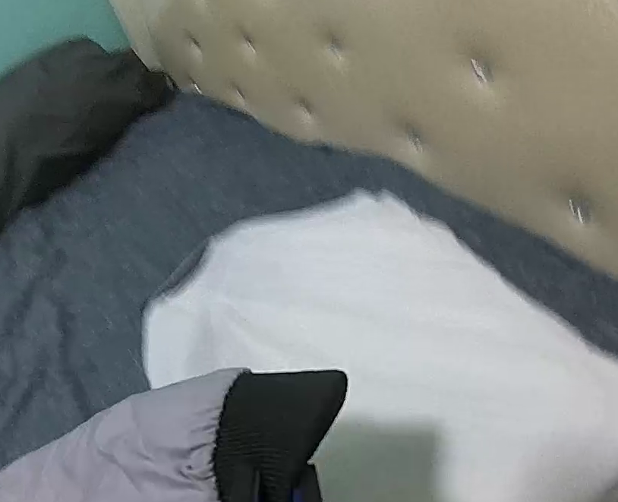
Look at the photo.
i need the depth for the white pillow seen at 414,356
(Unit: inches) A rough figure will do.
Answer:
Maybe 9 inches.
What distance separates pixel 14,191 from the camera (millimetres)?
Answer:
Depth: 777 millimetres.
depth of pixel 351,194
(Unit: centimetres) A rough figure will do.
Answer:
I'd say 52 centimetres.
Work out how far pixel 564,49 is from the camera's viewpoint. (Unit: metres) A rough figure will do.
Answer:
Approximately 0.28 metres.
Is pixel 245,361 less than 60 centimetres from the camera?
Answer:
Yep.
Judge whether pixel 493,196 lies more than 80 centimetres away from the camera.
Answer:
Nope.
